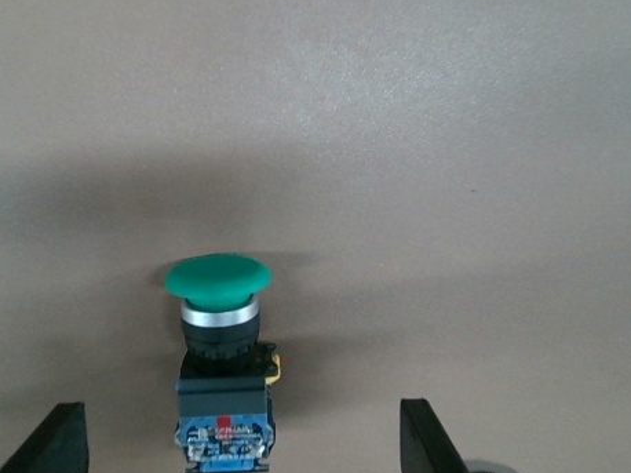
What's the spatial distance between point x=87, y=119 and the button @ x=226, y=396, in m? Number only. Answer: 0.117
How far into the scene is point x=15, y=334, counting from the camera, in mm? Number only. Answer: 209
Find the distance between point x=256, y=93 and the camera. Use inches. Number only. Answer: 8.0
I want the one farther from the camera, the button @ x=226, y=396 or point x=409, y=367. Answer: point x=409, y=367
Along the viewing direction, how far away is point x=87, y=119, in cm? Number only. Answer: 19.7
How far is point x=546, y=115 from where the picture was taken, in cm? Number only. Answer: 21.6
